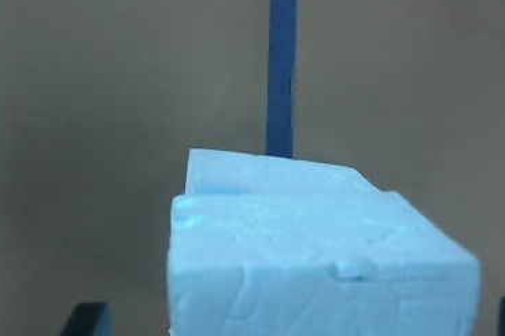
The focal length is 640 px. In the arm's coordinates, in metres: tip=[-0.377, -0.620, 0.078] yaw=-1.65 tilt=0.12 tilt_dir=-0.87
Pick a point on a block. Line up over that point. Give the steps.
Block: pixel (321, 299)
Where the gripper would land: (300, 314)
Offset right in the image ≈ 0.000 m
Offset up in the image ≈ 0.016 m
Image right, in the arm's axes = (cos(yaw), sin(yaw)) = (cos(-1.65), sin(-1.65)) = (-0.079, -0.997)
Image up, in the arm's axes = (-sin(yaw), cos(yaw)) = (0.997, -0.079)
Move = offset right × image right + offset up × image up = 0.000 × (-0.079, -0.997) + 0.016 × (0.997, -0.079) = (0.016, -0.001) m
New position = tip + move = (-0.377, -0.620) + (0.016, -0.001) = (-0.361, -0.621) m
Length of the move = √(0.016² + (-0.001)²) = 0.016 m
Lined up before the move (within 0.02 m)? 0.016 < 0.02, so yes
